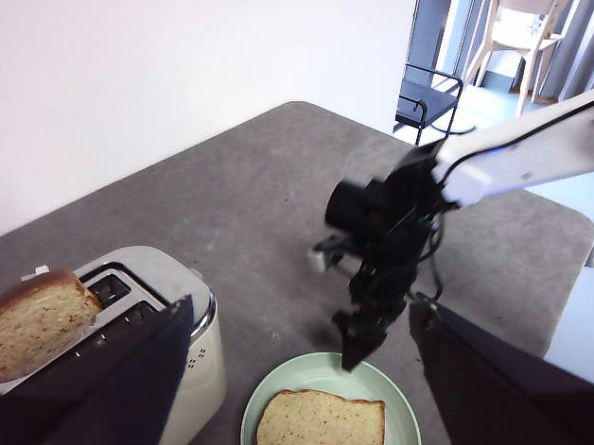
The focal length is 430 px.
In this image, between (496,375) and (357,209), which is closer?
(496,375)

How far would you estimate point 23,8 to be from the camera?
2.056 ft

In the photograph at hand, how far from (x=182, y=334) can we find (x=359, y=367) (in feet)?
1.584

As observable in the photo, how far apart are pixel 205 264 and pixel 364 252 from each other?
0.329 metres

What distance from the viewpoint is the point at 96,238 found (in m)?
0.748

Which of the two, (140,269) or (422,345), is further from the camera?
(140,269)

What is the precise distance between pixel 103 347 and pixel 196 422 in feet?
1.409

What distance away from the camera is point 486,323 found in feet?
2.083

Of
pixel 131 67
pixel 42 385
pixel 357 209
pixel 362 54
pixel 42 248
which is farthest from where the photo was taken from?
pixel 362 54

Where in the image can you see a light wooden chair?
(518, 33)

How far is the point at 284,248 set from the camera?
749mm

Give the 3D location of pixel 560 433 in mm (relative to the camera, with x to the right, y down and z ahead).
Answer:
(42, 34, 68)

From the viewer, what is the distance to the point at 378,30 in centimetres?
138.7

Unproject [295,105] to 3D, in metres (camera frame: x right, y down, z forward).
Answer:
(-0.004, -0.323, 1.182)

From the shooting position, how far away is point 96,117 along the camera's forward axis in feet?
2.595

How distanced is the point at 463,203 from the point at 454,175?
3.2cm

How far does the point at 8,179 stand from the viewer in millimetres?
722

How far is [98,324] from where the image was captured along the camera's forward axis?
0.404 m

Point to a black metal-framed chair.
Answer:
(428, 97)
